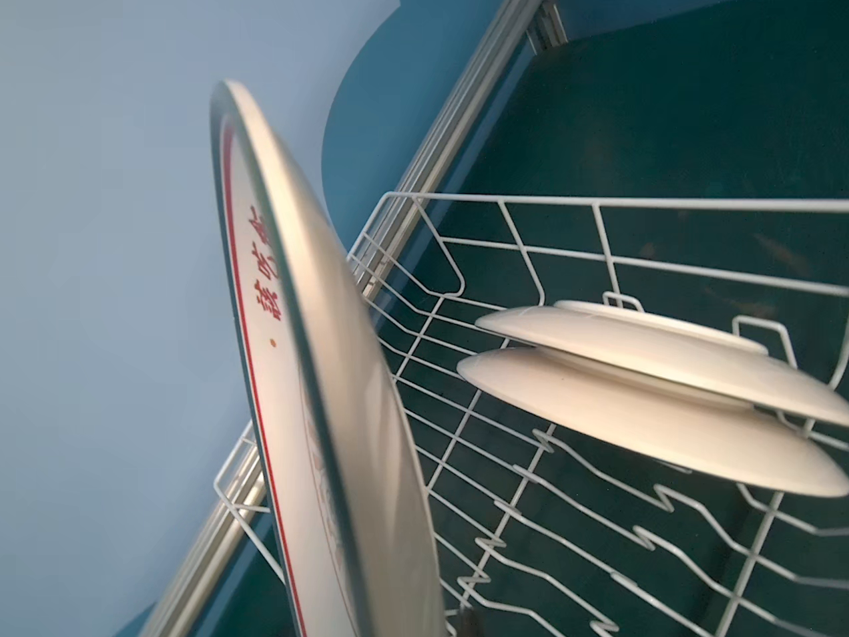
> how wide would u say the round plate seen at [734, 444] is
I need it in mm. Return JSON.
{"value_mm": 22}
> Out of the round plate seen at [734, 444] and the dish rack, which is closer in? Return JSON.
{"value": "round plate"}
